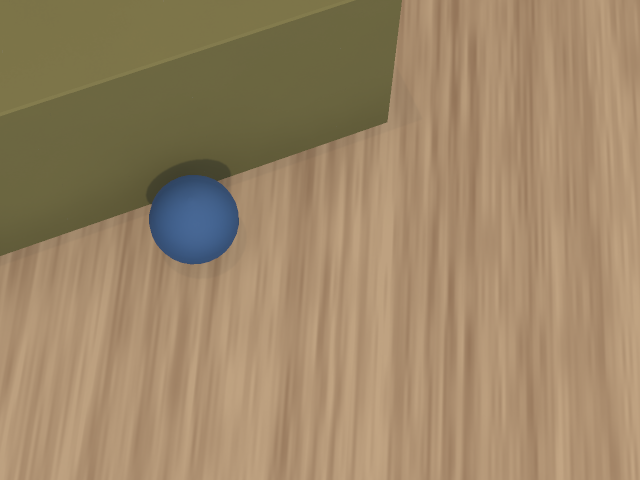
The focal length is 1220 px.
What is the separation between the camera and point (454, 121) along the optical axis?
0.515 m

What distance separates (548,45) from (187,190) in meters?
0.178

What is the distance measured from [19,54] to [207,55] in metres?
0.063

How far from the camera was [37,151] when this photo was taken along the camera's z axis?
43.0 cm

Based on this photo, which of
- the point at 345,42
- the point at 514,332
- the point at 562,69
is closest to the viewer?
the point at 345,42

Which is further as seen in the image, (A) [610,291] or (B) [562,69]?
(B) [562,69]

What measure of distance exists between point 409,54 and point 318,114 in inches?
2.61

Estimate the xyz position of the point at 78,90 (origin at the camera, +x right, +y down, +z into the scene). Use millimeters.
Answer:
(-81, -50, 407)

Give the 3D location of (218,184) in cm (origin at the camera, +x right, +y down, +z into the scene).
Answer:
(-3.9, -2.1, 47.0)

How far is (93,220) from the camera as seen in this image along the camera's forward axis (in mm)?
490

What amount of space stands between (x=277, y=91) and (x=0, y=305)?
13.8 cm

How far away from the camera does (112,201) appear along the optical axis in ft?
1.582

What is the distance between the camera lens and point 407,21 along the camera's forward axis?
1.757ft

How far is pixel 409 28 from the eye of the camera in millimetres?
534

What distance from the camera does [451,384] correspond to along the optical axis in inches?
18.38

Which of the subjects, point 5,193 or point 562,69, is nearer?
point 5,193

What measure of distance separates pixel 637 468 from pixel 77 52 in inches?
9.93

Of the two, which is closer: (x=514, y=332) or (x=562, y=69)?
(x=514, y=332)

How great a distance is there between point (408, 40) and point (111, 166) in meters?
0.150

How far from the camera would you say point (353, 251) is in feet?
1.606

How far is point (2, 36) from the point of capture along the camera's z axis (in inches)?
16.33

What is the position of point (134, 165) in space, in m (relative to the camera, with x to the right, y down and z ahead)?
(-0.071, -0.028, 0.464)

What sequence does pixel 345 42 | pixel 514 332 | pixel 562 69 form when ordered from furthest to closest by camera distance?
pixel 562 69 > pixel 514 332 > pixel 345 42
